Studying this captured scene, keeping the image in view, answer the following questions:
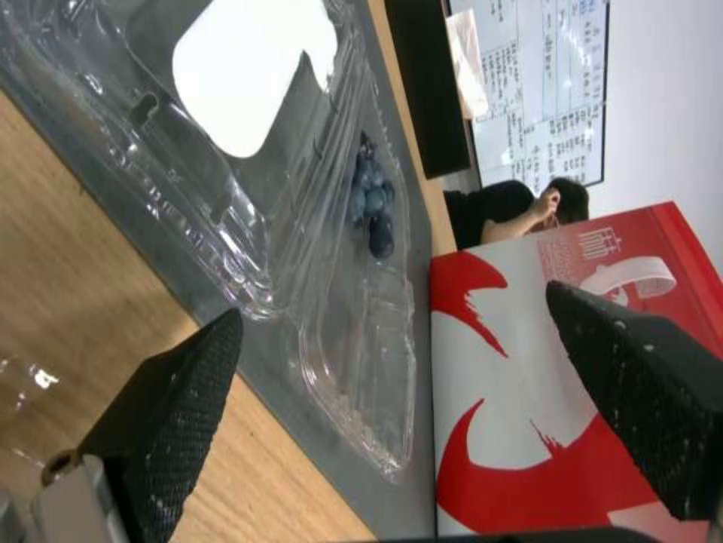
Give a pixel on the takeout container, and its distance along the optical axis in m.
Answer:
(355,331), 0.248 m

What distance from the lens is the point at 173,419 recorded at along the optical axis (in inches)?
3.07

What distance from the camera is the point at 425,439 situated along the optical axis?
0.372 meters

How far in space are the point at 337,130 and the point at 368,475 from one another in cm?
18.2

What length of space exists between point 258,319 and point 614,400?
4.93 inches

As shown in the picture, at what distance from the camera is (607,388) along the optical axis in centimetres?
9.2

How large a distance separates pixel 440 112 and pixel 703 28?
2.602m

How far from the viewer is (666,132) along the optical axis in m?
2.432

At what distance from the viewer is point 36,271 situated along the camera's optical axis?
3.32 inches

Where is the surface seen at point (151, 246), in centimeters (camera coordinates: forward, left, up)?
(11.3, 6.6, 0.6)

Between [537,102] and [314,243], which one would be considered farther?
[537,102]

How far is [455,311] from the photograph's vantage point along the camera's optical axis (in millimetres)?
452

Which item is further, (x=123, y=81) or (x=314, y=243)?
(x=314, y=243)

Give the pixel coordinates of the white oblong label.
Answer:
(253, 69)

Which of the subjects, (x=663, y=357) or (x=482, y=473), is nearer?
(x=663, y=357)

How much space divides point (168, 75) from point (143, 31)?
0.47 inches

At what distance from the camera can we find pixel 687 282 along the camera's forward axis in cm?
35.7

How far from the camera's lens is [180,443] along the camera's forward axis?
0.080 meters

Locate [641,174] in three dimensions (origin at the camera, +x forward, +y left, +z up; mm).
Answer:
(2587, -1993, 530)
